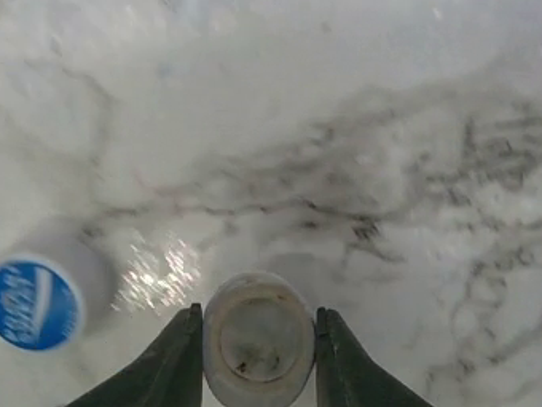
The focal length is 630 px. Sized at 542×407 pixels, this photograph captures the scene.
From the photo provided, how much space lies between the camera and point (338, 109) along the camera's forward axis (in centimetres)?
15.0

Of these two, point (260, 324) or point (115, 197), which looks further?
point (115, 197)

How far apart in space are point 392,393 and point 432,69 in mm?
83

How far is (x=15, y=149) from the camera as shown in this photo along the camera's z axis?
16.2 centimetres

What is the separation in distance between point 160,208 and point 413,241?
0.213 feet

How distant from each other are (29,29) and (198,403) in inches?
3.81

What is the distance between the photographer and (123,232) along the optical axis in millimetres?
164

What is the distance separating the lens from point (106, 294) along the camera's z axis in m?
0.165

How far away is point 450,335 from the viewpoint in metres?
0.161

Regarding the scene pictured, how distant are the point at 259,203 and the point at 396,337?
5.1 centimetres

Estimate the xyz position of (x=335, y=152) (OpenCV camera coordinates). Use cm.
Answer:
(1.6, -1.2, 15.3)

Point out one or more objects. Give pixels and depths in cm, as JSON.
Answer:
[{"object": "blue cap", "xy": [32, 304], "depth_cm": 15.4}, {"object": "whitish cap", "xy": [260, 345], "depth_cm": 13.6}]

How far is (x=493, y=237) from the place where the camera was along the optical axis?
153mm

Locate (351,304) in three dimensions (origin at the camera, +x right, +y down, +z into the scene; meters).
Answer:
(0.021, 0.026, 0.162)

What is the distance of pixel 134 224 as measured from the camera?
0.163m

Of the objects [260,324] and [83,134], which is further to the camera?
[83,134]

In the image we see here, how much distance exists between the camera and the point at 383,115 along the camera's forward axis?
149 millimetres
